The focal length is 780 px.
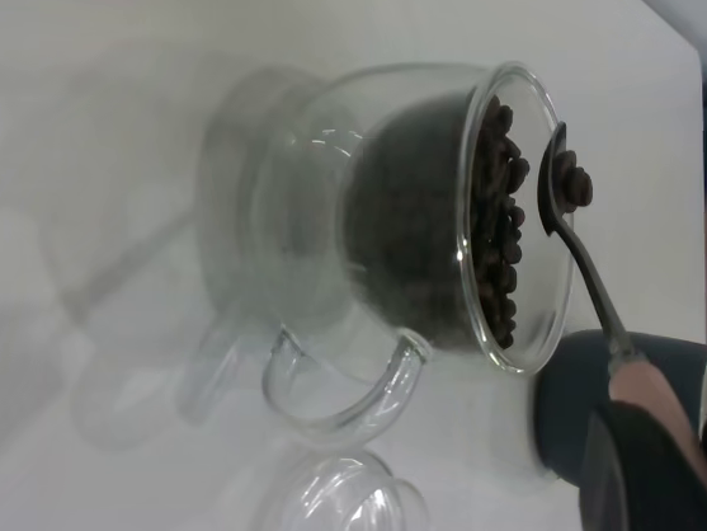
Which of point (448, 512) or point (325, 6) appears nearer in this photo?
point (325, 6)

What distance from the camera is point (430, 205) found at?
0.204 metres

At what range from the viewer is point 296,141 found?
0.265 m

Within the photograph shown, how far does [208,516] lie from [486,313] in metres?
0.101

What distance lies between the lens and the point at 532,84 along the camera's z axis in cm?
23.3

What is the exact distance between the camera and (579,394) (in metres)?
0.425

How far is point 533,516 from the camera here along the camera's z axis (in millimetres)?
447

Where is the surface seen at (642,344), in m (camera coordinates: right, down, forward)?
(0.165, 0.045, 0.440)

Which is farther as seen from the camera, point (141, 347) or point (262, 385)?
point (262, 385)

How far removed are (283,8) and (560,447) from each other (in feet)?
0.933

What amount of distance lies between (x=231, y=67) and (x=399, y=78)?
103 millimetres

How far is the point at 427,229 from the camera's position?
0.670 ft

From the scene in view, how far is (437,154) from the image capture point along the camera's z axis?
206mm

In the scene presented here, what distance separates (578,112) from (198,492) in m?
0.393

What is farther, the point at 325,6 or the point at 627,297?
the point at 627,297

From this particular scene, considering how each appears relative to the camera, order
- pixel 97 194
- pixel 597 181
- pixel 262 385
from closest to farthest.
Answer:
pixel 97 194, pixel 262 385, pixel 597 181

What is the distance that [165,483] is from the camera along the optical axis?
0.217 meters

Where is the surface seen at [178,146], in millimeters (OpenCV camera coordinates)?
(-49, -34, 223)

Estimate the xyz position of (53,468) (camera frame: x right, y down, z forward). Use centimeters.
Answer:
(-7.1, 4.8, 18.8)

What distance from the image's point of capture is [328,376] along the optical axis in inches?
11.03

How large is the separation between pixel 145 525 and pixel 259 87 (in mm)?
136

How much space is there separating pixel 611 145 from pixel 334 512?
0.410 metres

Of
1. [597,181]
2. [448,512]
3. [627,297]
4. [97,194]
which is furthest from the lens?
[627,297]
